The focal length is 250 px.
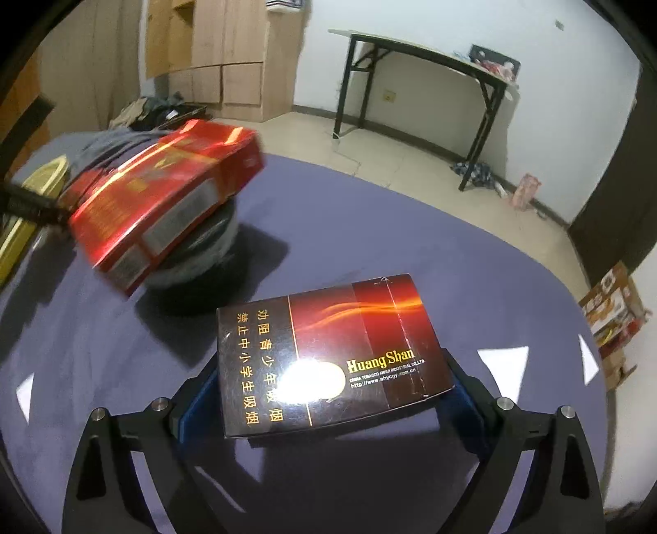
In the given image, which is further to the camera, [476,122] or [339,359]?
[476,122]

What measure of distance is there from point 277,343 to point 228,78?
2.062 meters

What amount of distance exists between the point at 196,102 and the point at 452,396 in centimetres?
237.2

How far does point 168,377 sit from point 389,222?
155 mm

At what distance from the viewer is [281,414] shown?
0.070m

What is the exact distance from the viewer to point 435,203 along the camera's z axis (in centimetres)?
121.2

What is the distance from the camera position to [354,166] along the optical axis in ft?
4.255

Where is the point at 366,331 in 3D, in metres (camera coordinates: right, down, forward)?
(0.012, 0.018, 0.086)

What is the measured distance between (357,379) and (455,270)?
0.102 metres

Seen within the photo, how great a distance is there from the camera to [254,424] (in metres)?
0.067

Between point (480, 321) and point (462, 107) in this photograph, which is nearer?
point (480, 321)

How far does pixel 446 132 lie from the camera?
5.020ft

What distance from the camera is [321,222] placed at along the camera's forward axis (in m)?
0.155

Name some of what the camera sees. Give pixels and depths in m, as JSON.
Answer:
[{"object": "dark Huang Shan box", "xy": [329, 357], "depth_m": 0.081}]

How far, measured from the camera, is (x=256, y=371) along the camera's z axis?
0.254 feet

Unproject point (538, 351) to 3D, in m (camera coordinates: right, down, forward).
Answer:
(0.125, 0.043, 0.110)

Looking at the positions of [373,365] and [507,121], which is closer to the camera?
[373,365]

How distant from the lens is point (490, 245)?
160mm
